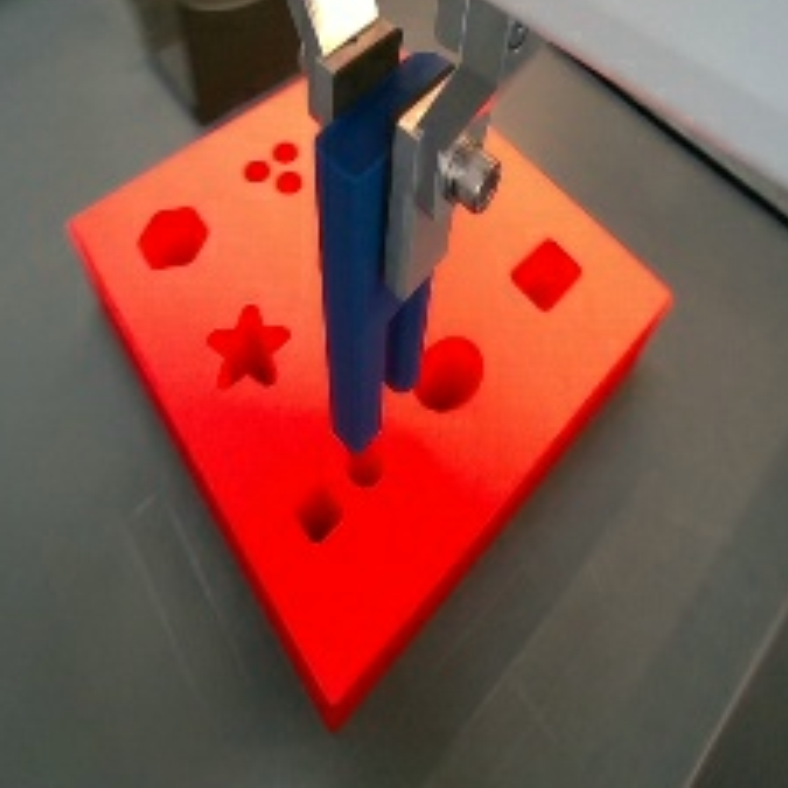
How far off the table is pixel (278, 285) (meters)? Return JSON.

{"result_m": 0.050}

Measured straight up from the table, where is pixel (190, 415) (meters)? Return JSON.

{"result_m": 0.049}

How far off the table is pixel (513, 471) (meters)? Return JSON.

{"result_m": 0.049}

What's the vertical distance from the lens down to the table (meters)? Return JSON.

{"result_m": 0.260}

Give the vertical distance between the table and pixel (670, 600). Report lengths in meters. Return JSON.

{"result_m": 0.000}

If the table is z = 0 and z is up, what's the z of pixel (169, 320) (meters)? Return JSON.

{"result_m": 0.050}

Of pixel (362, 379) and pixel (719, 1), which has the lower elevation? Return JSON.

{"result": "pixel (362, 379)"}

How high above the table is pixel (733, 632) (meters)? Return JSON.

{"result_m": 0.000}

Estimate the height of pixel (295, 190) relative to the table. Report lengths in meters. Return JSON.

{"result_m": 0.041}

